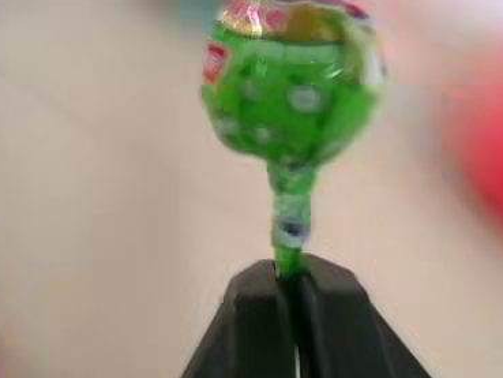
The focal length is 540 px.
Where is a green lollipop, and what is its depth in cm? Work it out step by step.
Position in the image: (293, 81)
Edge pixels: (204, 77), (343, 150)
Apparent span = sqrt((343 - 204)^2 + (150 - 77)^2) = 157 px
Actual span ≈ 2.5 cm
Depth = focal length * actual span / apparent span = 540 * 2.5 / 157 = 8.6 cm
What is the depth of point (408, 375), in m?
0.067
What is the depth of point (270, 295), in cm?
7.7
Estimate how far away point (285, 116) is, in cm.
8.1
